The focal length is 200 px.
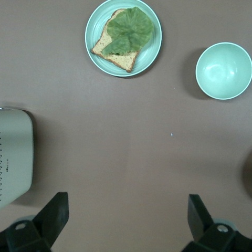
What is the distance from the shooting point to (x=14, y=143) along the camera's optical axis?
0.51 m

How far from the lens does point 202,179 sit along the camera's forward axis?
1.803 feet

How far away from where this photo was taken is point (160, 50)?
0.53m

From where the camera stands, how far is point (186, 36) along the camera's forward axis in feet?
1.71

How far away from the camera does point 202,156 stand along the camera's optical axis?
0.54 meters

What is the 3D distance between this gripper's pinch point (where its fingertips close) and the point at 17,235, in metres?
0.08

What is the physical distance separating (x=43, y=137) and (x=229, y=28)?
0.58m

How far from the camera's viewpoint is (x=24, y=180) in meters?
0.56

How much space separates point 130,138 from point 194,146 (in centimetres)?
17.6

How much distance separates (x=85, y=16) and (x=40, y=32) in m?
0.13

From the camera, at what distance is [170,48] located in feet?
1.73

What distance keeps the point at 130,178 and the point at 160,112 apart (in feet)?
0.68

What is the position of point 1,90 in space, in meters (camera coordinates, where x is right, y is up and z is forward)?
(-0.354, 0.103, 0.607)

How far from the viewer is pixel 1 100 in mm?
610

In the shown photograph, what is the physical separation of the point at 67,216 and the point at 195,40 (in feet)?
1.69

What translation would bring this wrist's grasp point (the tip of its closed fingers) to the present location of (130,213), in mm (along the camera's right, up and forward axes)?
(10, -193, 426)

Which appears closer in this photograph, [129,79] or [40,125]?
[129,79]

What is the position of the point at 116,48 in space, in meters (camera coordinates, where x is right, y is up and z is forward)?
(-0.022, 0.192, 0.508)

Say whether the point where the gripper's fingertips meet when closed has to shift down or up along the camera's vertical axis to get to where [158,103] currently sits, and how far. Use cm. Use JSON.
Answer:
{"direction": "up", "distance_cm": 12.6}

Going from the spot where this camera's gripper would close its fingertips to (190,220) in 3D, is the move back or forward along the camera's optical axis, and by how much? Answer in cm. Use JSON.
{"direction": "back", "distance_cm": 2.6}

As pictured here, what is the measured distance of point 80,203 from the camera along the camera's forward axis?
608 mm

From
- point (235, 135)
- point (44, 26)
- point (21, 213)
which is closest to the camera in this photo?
point (235, 135)

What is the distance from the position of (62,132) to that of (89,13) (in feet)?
1.10

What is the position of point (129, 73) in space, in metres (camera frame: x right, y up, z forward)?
(0.010, 0.139, 0.538)

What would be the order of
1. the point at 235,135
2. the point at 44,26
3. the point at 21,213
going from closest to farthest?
1. the point at 235,135
2. the point at 44,26
3. the point at 21,213
